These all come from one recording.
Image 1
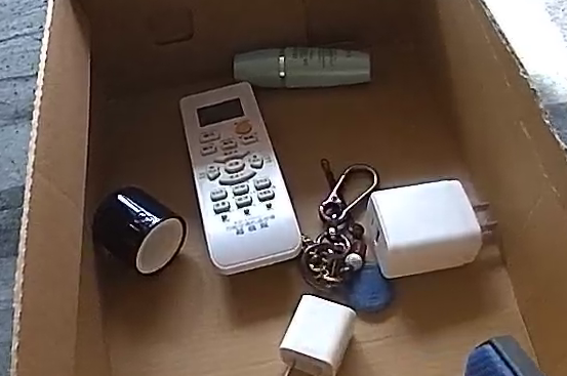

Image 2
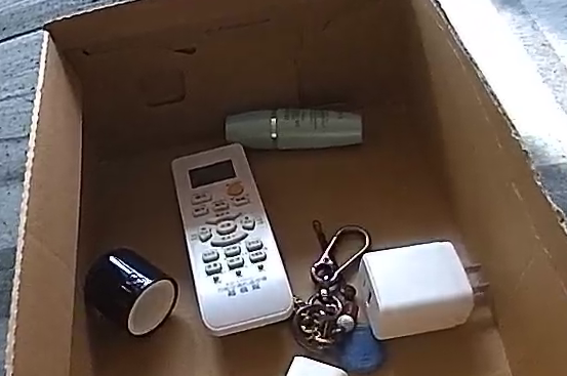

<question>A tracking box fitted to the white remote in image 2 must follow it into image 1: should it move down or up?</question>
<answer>up</answer>
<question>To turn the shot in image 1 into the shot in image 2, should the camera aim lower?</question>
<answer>no</answer>
